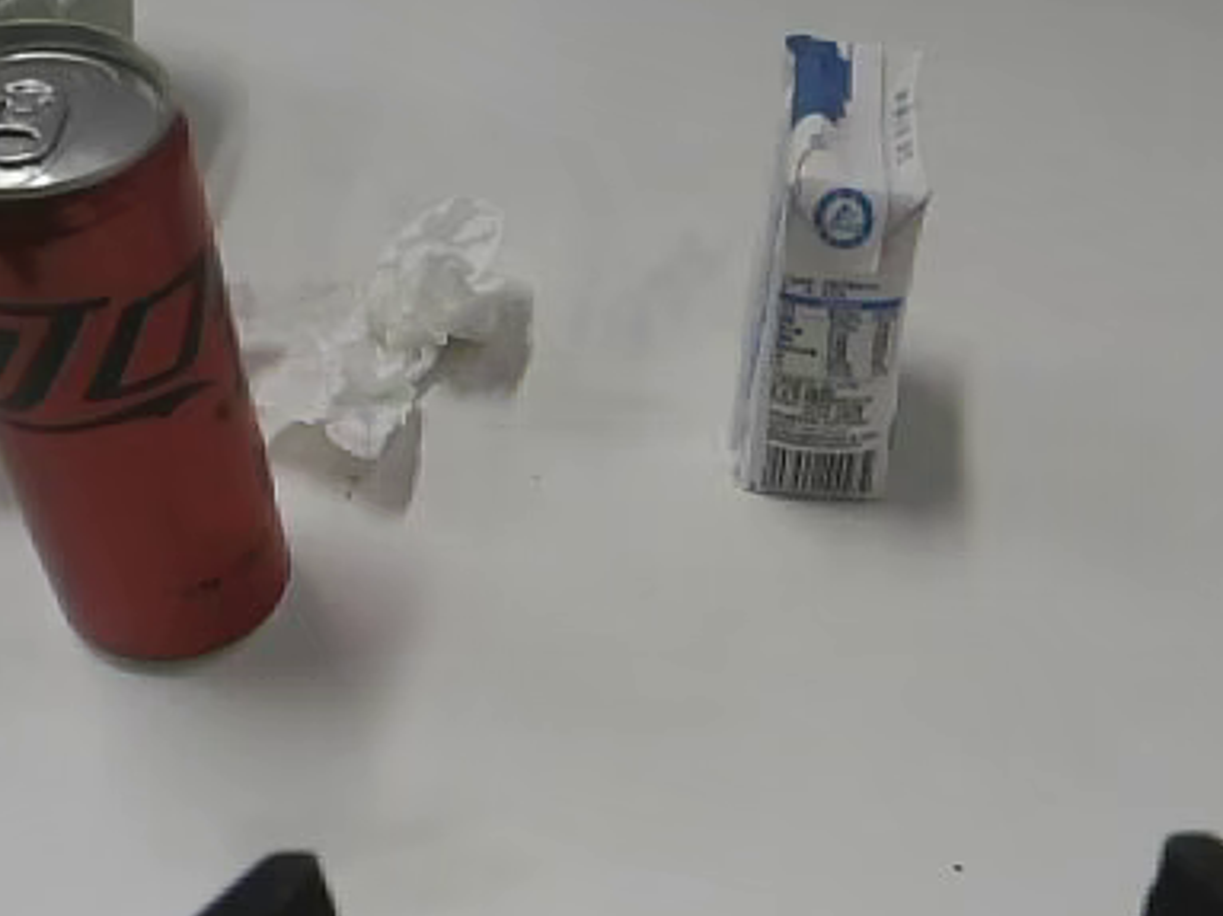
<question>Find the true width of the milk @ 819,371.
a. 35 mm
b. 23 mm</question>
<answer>a. 35 mm</answer>
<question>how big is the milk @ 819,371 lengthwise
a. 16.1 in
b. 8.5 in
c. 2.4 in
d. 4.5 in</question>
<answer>d. 4.5 in</answer>
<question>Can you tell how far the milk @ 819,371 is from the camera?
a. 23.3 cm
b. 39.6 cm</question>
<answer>b. 39.6 cm</answer>
